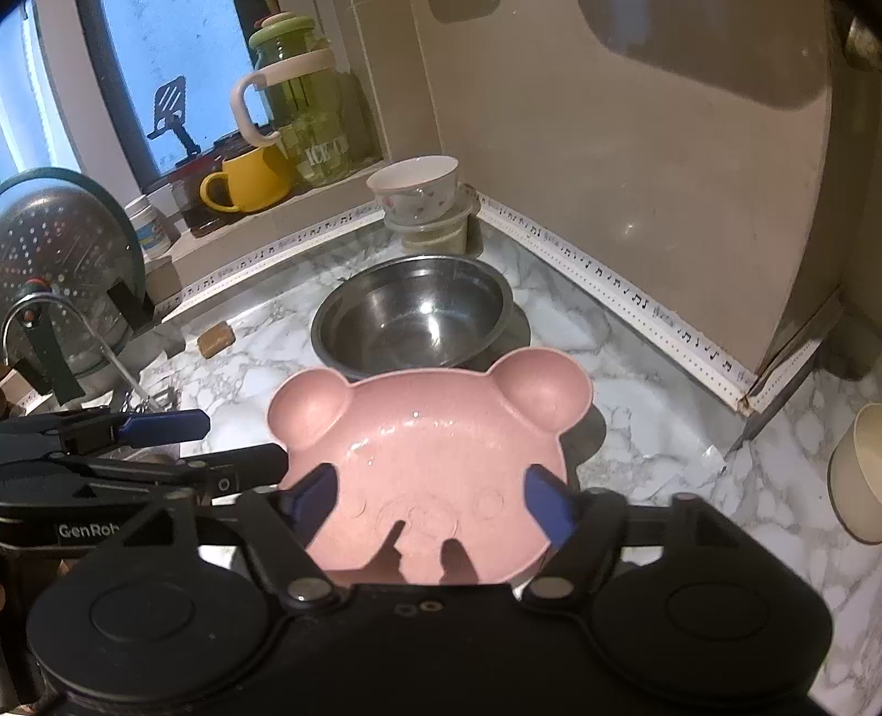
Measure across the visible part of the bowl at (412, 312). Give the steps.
Actual span ≈ 19.2 cm
Opposite edges: (311, 328), (512, 300)
Apparent span = √((512 - 311)² + (328 - 300)²) = 203 px
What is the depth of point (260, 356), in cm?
46.9
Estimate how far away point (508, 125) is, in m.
0.36
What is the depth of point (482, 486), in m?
0.28
